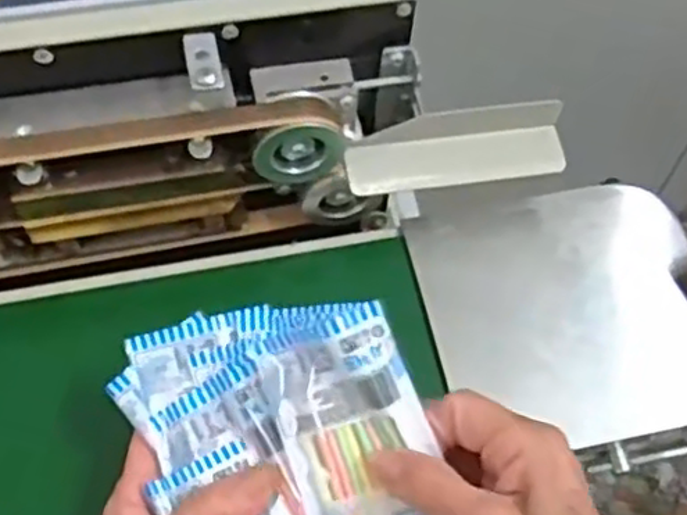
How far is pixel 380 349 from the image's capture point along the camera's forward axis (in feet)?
1.114

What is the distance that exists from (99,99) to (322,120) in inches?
4.33

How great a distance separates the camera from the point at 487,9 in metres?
0.794

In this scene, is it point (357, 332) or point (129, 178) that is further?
point (129, 178)

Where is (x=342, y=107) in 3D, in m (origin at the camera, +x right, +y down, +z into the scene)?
(0.000, -0.077, 0.460)

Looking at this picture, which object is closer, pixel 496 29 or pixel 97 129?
pixel 97 129

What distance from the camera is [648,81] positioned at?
76.6 centimetres

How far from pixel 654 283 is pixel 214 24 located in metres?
0.279

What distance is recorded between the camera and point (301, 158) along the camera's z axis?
1.499ft

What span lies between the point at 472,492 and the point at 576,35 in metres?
0.571

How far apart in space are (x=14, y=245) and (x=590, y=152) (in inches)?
20.22

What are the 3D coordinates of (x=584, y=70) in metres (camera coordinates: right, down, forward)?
(0.217, -0.165, 0.779)

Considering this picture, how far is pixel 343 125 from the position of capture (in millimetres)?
470

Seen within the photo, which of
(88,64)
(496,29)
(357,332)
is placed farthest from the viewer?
(496,29)

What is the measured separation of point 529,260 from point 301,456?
7.95 inches

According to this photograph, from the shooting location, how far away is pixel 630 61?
766 millimetres

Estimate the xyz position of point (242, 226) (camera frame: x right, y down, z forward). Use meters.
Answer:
(-0.059, -0.016, 0.511)

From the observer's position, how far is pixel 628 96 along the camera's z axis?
0.770 m

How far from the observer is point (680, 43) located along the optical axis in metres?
0.754

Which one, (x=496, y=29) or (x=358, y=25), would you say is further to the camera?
(x=496, y=29)

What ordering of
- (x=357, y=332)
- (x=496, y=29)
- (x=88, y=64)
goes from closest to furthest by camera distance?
1. (x=357, y=332)
2. (x=88, y=64)
3. (x=496, y=29)

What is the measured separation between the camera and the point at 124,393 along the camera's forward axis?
384 millimetres

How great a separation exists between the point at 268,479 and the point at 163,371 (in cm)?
7.2
